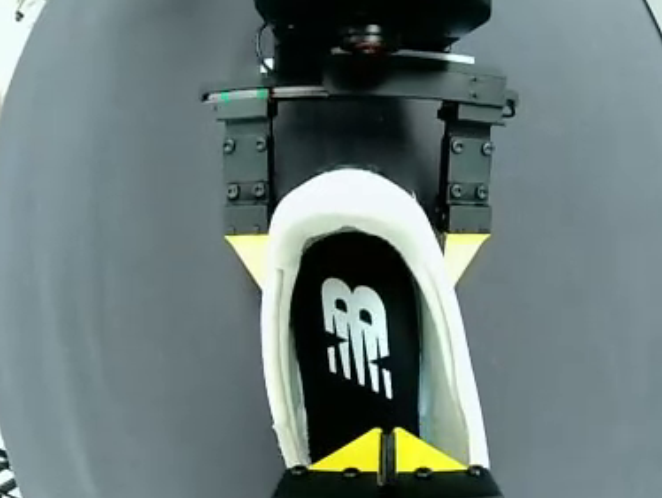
Is the surface at (165, 479) located more distant from the camera compared to the surface at (400, 302)?
Answer: yes
Can you tell if the surface at (521, 256) is closer to the camera than the insole located at (353, 337)?
Answer: no
Is distance camera to the surface at (100, 346) smaller than 490 mm?
Answer: yes
How far is the surface at (229, 156) from me, looking through this camera in millimeters?
Answer: 154
Can you estimate how far the insole located at (353, 337) is from the surface at (165, 479) in millimeters?
Answer: 177
